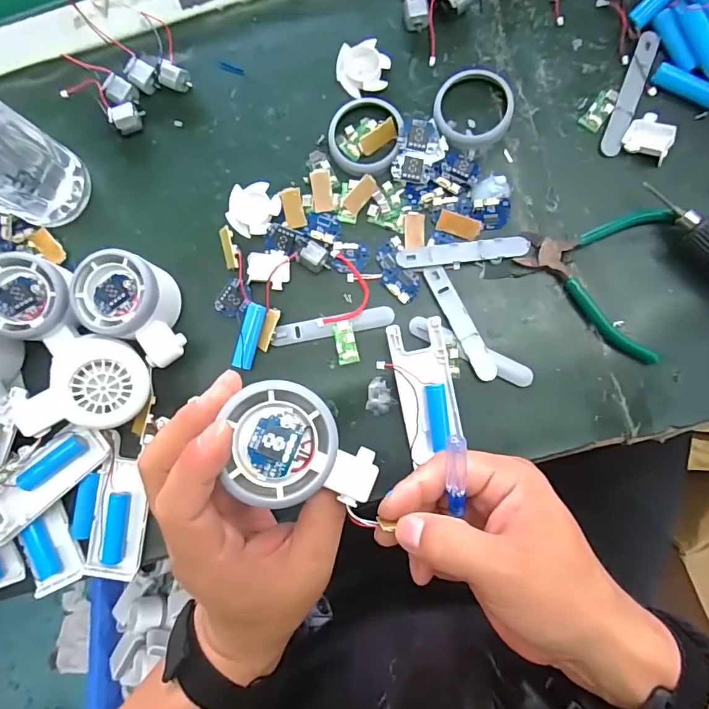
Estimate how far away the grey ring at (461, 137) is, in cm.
36.1
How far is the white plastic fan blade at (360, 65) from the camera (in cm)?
37.0
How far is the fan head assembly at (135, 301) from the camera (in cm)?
35.0
